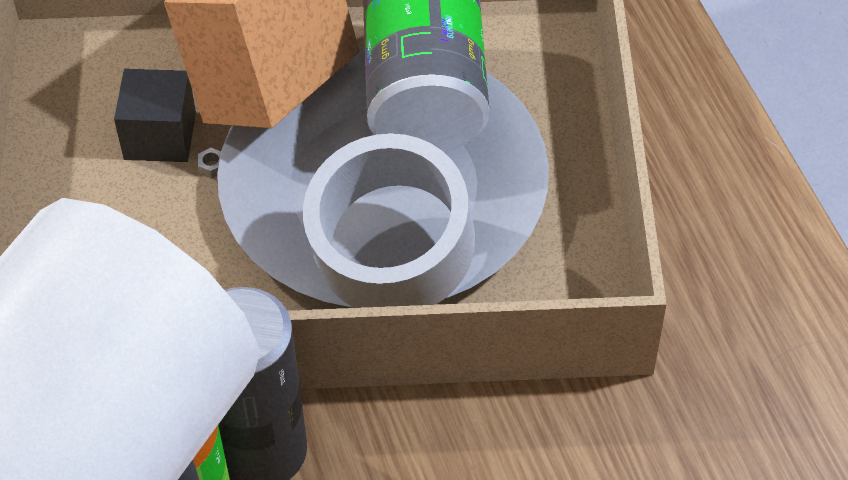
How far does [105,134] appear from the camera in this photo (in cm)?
115.0

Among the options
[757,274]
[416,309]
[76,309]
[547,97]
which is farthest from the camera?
[547,97]

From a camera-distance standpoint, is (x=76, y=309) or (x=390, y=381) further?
(x=390, y=381)

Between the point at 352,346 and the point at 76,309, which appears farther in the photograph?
the point at 352,346

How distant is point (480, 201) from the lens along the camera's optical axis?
1.110 m

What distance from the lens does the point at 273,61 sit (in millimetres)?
1077

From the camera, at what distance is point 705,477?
1010 millimetres

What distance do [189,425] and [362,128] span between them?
523mm

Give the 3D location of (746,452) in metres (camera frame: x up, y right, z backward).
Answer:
(-0.120, 0.183, -1.018)

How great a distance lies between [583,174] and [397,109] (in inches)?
5.27

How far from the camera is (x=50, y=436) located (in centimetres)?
60.1

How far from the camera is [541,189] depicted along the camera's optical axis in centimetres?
109.8

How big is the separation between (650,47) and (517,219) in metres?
0.181

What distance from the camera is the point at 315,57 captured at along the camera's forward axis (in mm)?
1112

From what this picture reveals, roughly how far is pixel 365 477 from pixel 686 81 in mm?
354

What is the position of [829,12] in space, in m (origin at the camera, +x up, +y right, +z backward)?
(0.267, 0.475, -2.105)

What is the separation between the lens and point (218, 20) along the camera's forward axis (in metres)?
1.056
